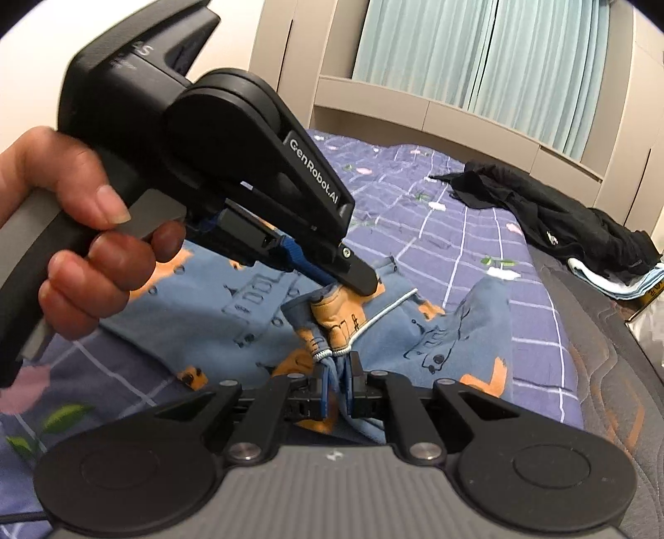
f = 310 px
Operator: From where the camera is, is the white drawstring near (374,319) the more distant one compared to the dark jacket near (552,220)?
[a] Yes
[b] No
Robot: b
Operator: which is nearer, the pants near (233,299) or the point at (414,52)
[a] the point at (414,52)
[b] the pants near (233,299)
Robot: b
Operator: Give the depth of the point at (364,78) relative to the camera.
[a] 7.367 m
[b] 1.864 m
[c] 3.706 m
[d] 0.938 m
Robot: b
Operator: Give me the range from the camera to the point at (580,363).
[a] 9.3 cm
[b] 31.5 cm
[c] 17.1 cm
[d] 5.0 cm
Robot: b
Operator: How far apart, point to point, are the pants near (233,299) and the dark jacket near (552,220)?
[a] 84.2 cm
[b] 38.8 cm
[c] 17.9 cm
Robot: a
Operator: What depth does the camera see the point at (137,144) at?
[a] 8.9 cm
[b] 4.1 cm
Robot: a
